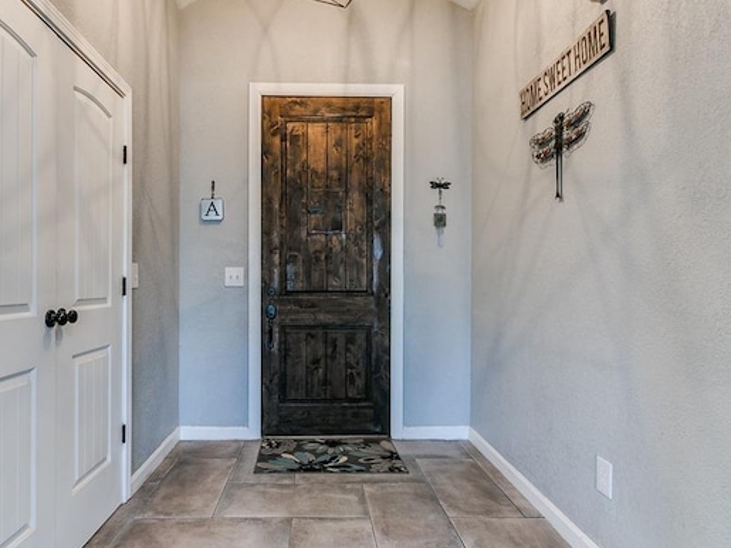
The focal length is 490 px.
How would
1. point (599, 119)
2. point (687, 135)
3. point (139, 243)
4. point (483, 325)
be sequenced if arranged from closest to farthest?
point (687, 135) < point (599, 119) < point (139, 243) < point (483, 325)

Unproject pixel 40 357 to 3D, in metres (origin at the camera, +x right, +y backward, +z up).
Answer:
(-1.09, -1.58, -0.28)

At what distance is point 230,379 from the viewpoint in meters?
3.26

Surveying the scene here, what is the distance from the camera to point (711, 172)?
1361 mm

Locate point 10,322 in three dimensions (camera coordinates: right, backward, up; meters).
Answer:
(-1.08, -1.42, -0.15)

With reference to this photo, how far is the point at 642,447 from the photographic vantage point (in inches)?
64.6

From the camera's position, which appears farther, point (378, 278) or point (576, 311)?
point (378, 278)

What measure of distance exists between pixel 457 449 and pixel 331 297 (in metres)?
1.27

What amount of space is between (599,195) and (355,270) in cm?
175

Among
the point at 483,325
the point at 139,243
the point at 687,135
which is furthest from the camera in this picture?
the point at 483,325

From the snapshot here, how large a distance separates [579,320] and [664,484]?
659 mm

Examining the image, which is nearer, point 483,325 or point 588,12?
point 588,12

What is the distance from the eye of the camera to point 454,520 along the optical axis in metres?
2.24

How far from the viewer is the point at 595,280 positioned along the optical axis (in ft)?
6.25

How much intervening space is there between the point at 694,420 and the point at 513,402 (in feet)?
4.29

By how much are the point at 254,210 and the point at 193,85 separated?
36.9 inches

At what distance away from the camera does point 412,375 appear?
3.37 meters

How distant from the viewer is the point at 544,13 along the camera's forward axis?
234 centimetres

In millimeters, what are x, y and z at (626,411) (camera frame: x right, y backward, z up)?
(875, -1722, -461)

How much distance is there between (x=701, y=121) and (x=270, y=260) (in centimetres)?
246

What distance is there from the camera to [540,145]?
7.86ft

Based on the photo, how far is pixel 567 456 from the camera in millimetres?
2121

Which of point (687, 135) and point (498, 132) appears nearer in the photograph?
point (687, 135)
